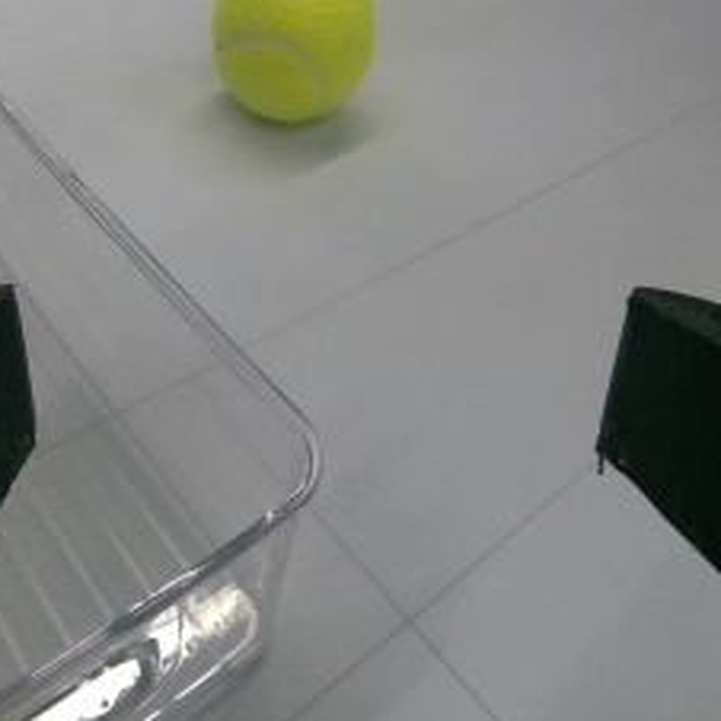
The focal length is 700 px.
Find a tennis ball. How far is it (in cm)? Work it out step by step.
Position in the image: (291, 43)
Endpoints: (218, 60), (368, 60)
Span in the image = 368 − 218 = 150 px
Actual span ≈ 5.9 cm
Depth = focal length × actual span / span in the image = 700 × 5.9 / 150 = 27.5 cm
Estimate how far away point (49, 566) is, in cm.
16.3
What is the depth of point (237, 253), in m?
0.242
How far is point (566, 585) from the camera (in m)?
0.172
